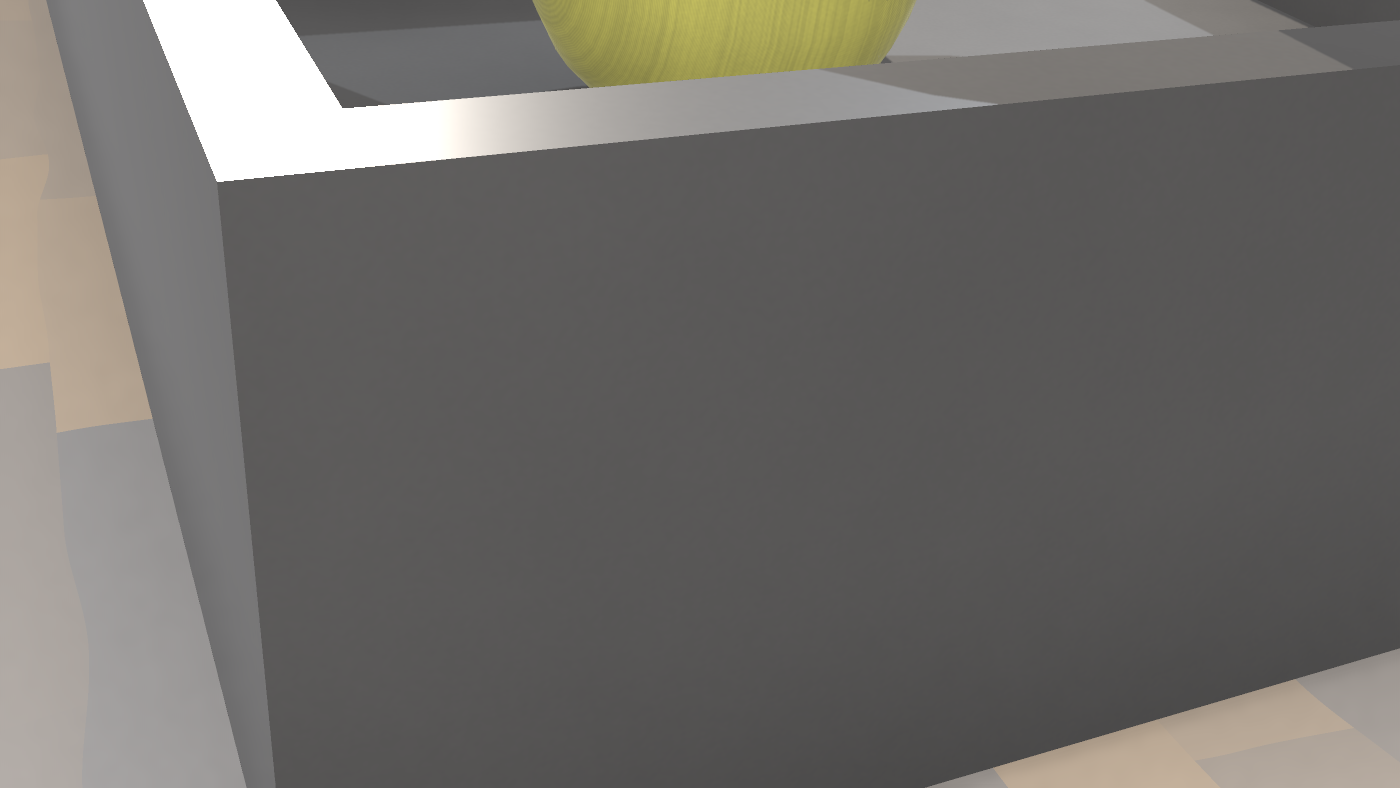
Tell me the distance from the camera to the spot at pixel column 414, row 410. Give it in mm. Reply in plain English.
Somewhere near 109 mm.
Which is nearer to the camera, would you say: the spot at pixel column 896, row 46 or the spot at pixel column 624, row 523? Reply in plain English.
It's the spot at pixel column 624, row 523.
Is the spot at pixel column 622, row 49 less than 470 mm out from the lens? (yes/no)
yes
